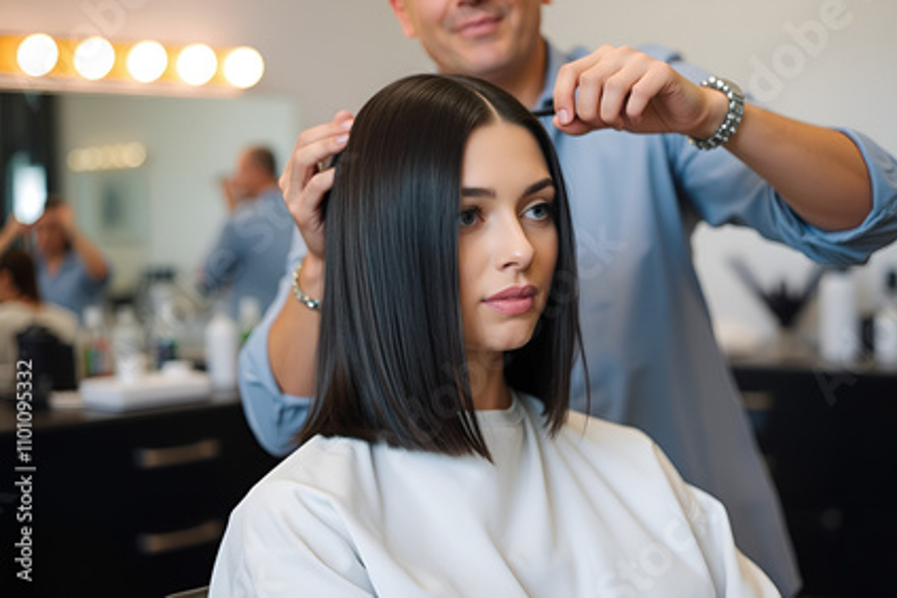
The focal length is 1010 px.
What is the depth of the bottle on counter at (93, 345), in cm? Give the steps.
Edge pixels: (92, 305), (97, 375)
Real span: about 19.3 cm
Apparent span = sqrt((97 - 92)^2 + (375 - 305)^2) = 70 px
Distance = focal length * real span / apparent span = 1010 * 19.3 / 70 = 278.5 cm
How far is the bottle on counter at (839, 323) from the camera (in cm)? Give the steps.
Edge pixels: (839, 271), (839, 364)
Real span: about 27.6 cm
Apparent span = 364 - 271 = 93 px
Distance = focal length * real span / apparent span = 1010 * 27.6 / 93 = 299.7 cm
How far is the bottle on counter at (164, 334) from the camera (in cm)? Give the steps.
Edge pixels: (163, 301), (163, 364)
Real span: about 18.3 cm
Apparent span = 364 - 301 = 63 px
Distance = focal length * real span / apparent span = 1010 * 18.3 / 63 = 293.4 cm
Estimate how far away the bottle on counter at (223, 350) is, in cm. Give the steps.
Edge pixels: (221, 309), (221, 390)
Real span: about 22.7 cm
Apparent span = 390 - 309 = 81 px
Distance = focal length * real span / apparent span = 1010 * 22.7 / 81 = 283.0 cm
